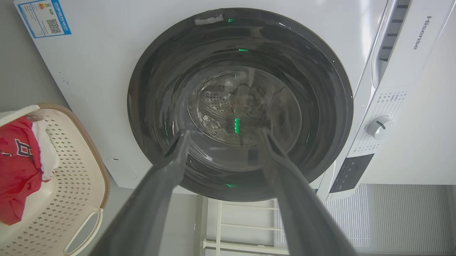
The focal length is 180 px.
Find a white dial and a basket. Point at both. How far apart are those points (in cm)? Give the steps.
White dial: at (380, 127), depth ≈ 41.2 cm
Basket: at (70, 198), depth ≈ 44.2 cm
Offset in the image plane ≈ 80.6 cm
Depth offset = 44.2 − 41.2 = 3.0 cm
Distance = √(offset in the image plane² + depth offset²) = √(80.6² + 3.0²) = 80.7 cm
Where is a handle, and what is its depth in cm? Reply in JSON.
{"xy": [98, 211], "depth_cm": 43.1}
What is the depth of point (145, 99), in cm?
39.3
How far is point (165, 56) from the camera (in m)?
0.331
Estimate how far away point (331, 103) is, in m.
0.354
